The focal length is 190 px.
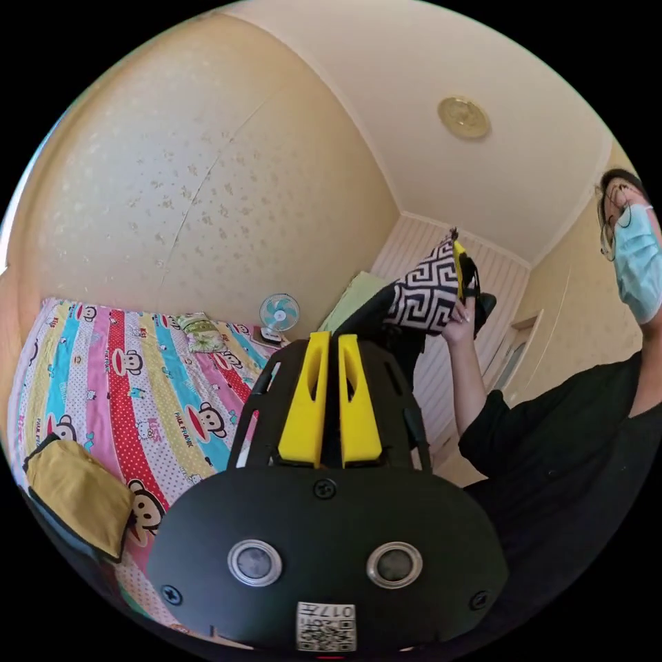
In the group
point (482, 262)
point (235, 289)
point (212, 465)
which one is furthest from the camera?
point (482, 262)

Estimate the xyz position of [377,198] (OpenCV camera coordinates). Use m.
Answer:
(0.639, -2.039, 2.386)

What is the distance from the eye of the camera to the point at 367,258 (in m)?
2.90

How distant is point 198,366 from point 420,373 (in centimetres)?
267.5

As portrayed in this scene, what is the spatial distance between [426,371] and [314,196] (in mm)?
2655

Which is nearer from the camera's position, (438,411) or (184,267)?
(184,267)

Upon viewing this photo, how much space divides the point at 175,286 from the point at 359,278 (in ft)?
7.82

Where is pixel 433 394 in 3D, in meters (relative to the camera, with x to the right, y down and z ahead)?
(1.430, 0.807, 2.527)

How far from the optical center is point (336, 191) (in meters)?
1.86

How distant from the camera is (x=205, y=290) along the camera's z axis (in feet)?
4.72

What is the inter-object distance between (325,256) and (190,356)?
1859mm

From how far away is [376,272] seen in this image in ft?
10.00

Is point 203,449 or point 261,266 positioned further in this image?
point 261,266

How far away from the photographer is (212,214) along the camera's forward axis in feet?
3.79

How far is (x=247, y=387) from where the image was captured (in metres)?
1.13

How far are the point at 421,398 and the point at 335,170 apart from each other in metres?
3.12

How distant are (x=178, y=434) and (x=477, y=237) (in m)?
3.96

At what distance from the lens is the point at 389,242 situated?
3.02 meters

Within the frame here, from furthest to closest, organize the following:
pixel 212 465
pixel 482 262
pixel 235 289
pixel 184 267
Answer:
pixel 482 262 > pixel 235 289 > pixel 184 267 > pixel 212 465

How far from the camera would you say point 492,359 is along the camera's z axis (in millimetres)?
2134

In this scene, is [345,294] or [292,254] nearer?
[292,254]

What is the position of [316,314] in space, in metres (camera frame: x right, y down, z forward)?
(-0.248, -0.322, 2.712)

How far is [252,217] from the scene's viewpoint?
1.42m
